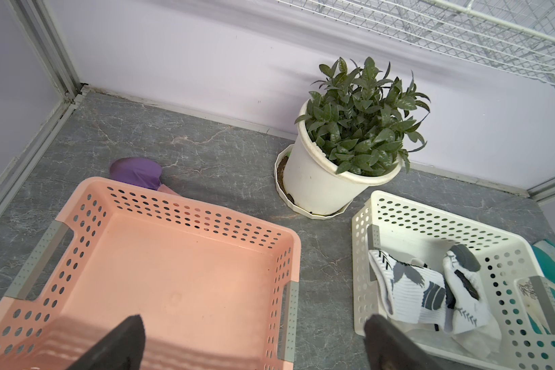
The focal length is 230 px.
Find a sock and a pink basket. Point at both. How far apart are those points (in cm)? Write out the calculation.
Sock: at (412, 286), depth ≈ 33.9 cm
Pink basket: at (169, 258), depth ≈ 34.6 cm
Difference in the image plane ≈ 36.7 cm
Depth difference = 34.6 - 33.9 = 0.7 cm
Straight-line distance = √(difference in the image plane² + depth difference²) = √(36.7² + 0.7²) = 36.7 cm
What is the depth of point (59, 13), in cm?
39.3
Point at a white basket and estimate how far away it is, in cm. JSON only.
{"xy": [421, 230], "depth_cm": 42.6}
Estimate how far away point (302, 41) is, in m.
0.396
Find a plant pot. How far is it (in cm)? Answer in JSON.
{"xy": [320, 190], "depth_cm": 36.4}
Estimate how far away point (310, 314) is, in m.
0.352
